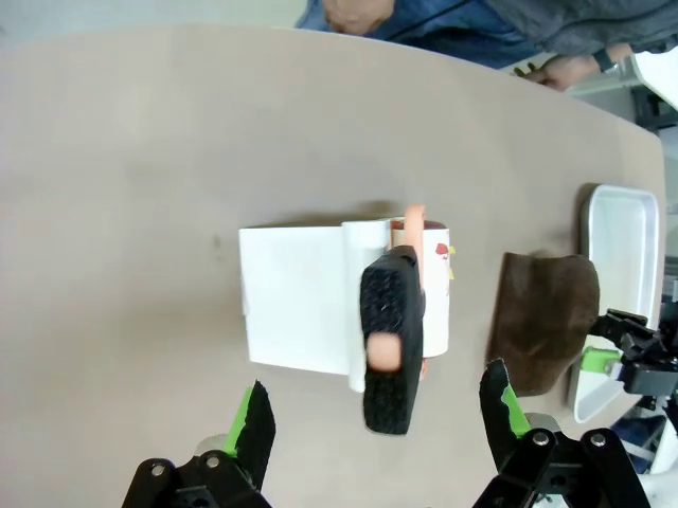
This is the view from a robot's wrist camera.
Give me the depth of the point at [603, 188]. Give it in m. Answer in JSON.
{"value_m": 0.432}
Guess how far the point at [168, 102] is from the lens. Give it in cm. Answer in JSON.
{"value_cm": 24.0}
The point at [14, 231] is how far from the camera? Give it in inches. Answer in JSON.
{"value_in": 8.0}
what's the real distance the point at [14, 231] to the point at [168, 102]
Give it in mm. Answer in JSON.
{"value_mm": 147}
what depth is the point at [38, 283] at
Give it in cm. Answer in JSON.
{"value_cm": 21.5}
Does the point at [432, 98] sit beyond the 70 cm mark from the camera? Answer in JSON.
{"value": false}
